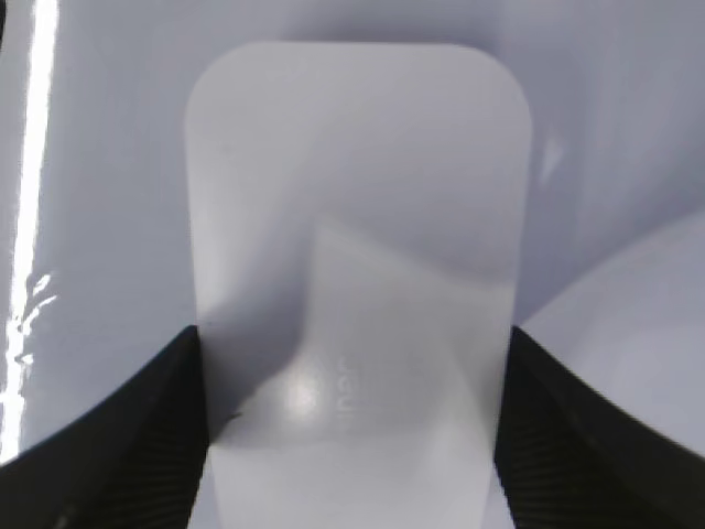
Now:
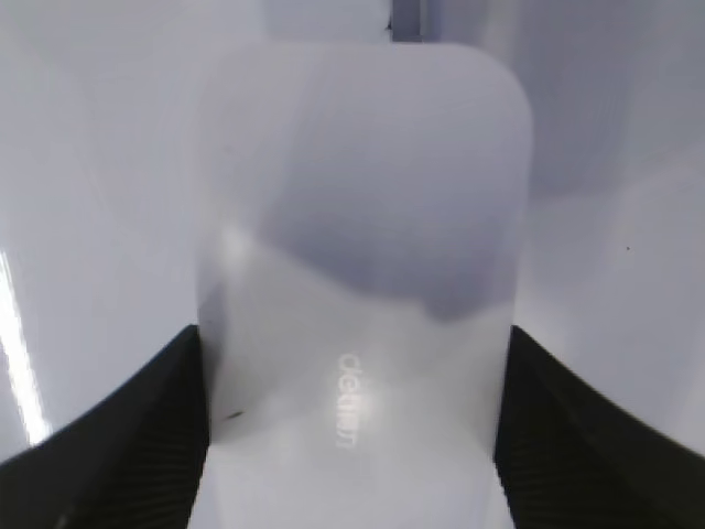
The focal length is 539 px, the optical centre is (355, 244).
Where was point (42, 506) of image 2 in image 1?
on the gripper
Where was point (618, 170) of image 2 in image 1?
out of view
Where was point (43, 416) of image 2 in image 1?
out of view
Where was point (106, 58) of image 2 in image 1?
out of view
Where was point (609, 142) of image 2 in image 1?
out of view
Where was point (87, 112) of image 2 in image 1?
out of view
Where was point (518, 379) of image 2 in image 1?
on the gripper
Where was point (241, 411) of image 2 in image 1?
moved
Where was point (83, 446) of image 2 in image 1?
on the gripper
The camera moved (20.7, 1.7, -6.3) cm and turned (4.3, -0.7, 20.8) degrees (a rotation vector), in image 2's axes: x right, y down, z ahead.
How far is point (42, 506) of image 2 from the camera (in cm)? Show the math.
Same point in image 1: it moves with the camera, so can't triangulate
Depth by eye ≈ 6.1 cm
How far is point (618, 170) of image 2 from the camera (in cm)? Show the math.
Same point in image 1: out of view, so can't triangulate
Depth by eye ≈ 21.2 cm
